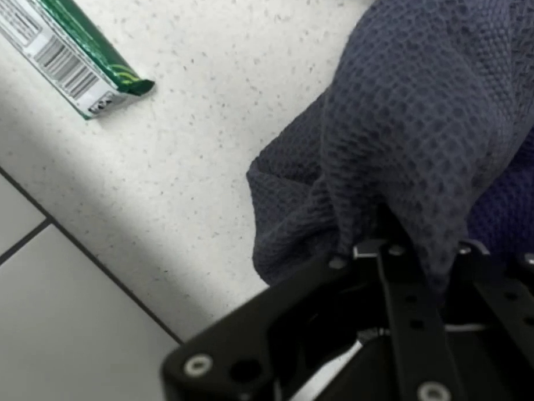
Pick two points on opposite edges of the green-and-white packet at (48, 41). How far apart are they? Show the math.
Actual size ≈ 4.3 cm
Edge pixels: (29, 61), (81, 10)
Size in pixels = √((81 - 29)² + (61 - 10)²) = 73 px
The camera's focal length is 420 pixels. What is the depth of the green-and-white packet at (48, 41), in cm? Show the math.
Depth = focal length × actual size / size in pixels = 420 × 4.3 / 73 = 24.7 cm
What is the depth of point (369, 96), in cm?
13.0
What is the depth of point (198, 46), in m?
0.255
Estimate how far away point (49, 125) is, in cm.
29.8
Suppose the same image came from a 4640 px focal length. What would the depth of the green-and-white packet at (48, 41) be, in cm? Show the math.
Depth = focal length × actual size / size in pixels = 4640 × 4.3 / 73 = 273.3 cm
